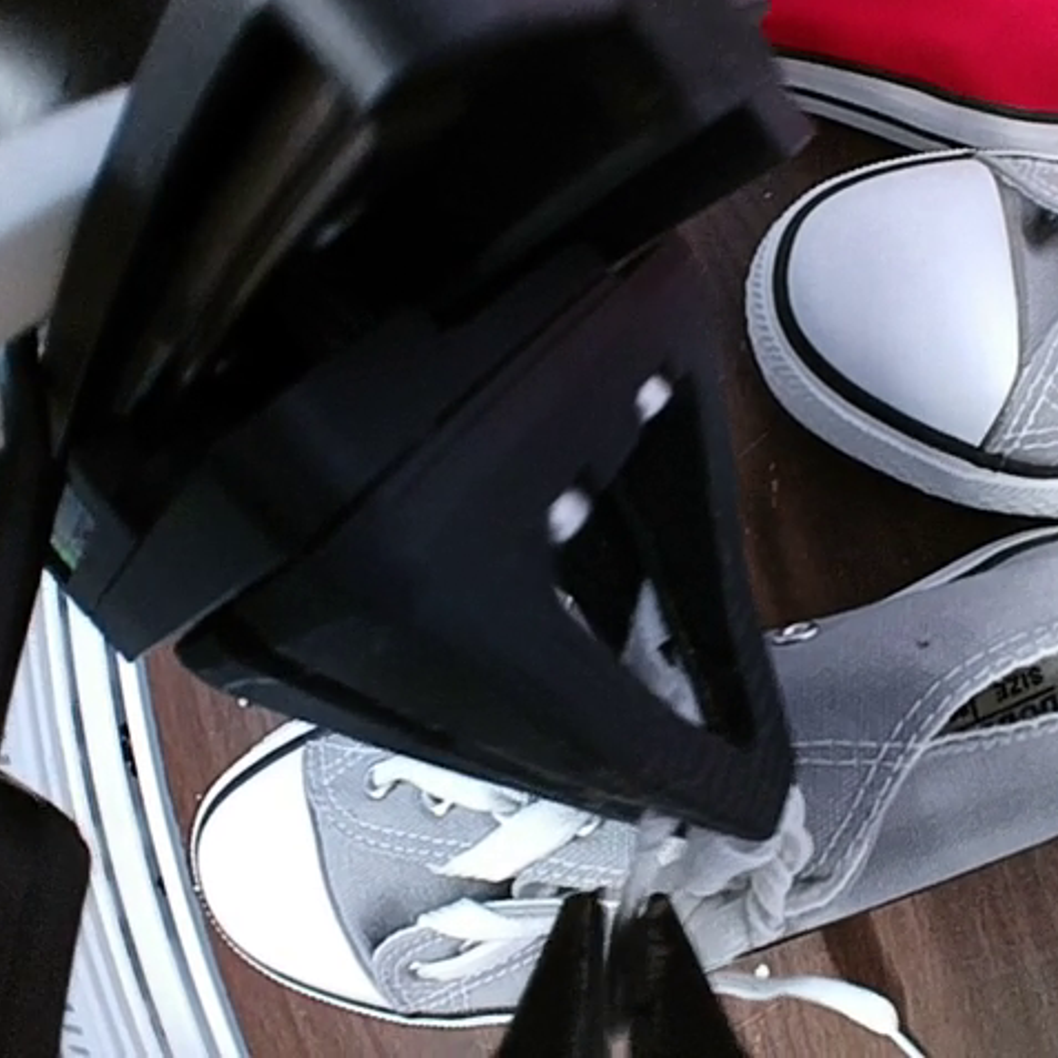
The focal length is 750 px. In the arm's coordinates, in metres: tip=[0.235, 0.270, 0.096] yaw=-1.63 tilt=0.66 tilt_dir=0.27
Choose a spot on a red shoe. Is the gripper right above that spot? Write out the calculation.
Red shoe: at (917, 69)
Going straight down, the gripper lands at: (617, 922)
Offset right in the image ≈ 0.070 m
Offset up in the image ≈ 0.177 m
Image right, in the arm's axes = (cos(yaw), sin(yaw)) = (cos(-1.63), sin(-1.63)) = (-0.059, -0.998)
Image up, in the arm's axes = (-sin(yaw), cos(yaw)) = (0.998, -0.059)
Move = offset right * image right + offset up * image up = 0.070 * (-0.059, -0.998) + 0.177 * (0.998, -0.059) = (0.173, -0.080) m
Target = tip + move = (0.235, 0.270) + (0.173, -0.080) = (0.408, 0.190) m
Length of the move = sqrt(0.173^2 + (-0.080)^2) = 0.191 m
Lined up (within 0.02 m)? 0.191 >= 0.02, so no
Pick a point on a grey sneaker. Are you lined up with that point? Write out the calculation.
Grey sneaker: at (1030, 336)
Going straight down, the gripper lands at: (617, 922)
Offset right in the image ≈ 0.075 m
Offset up in the image ≈ 0.096 m
Image right, in the arm's axes = (cos(yaw), sin(yaw)) = (cos(-1.63), sin(-1.63)) = (-0.059, -0.998)
Image up, in the arm's axes = (-sin(yaw), cos(yaw)) = (0.998, -0.059)
Move = offset right * image right + offset up * image up = 0.075 * (-0.059, -0.998) + 0.096 * (0.998, -0.059) = (0.091, -0.081) m
Target = tip + move = (0.235, 0.270) + (0.091, -0.081) = (0.326, 0.189) m
Length of the move = sqrt(0.091^2 + (-0.081)^2) = 0.122 m
Lined up (within 0.02 m)? 0.122 >= 0.02, so no
